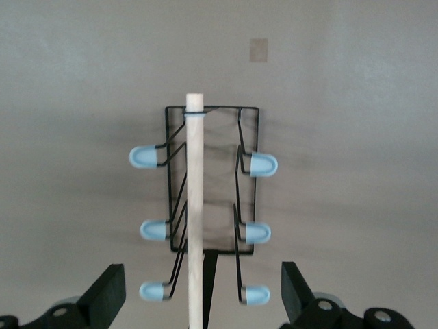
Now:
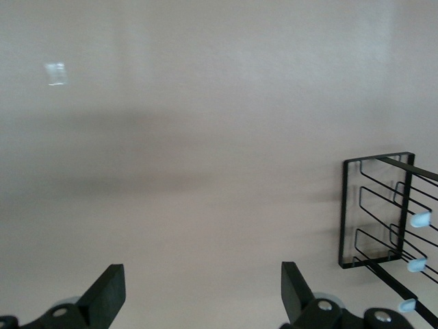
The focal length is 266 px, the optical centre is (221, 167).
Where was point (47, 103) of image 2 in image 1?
[240, 79]
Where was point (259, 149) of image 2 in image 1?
out of view
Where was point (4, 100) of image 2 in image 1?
[199, 71]
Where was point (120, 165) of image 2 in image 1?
[295, 157]
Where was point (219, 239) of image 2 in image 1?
[380, 260]
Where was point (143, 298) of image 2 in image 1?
[275, 310]
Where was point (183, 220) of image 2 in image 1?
[346, 230]
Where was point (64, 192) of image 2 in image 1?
[229, 177]
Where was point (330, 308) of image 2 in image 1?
on the gripper
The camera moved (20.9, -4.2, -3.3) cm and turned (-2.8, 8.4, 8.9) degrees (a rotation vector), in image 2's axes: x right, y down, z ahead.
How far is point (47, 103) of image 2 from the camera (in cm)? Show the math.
In image 1: (240, 79)
Lens distortion: small
Corrected for the turn = (240, 79) rotated by (2.8, -8.4, -8.9) degrees = (186, 65)
Disparity in x = 186 - 47 = 139 px
Pixels from centre = 186 - 221 = -35 px
Depth = (focal length * move right - pixels from centre * move ahead) / disparity = (266 * 20.9 - (-35) * (-3.3)) / 139 = (5559.4 - 115.5) / 139 = 5443.9 / 139 = 39.2 cm
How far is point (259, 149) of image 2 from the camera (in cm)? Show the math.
In image 1: out of view, so can't triangulate
Estimated depth ≈ 44.8 cm
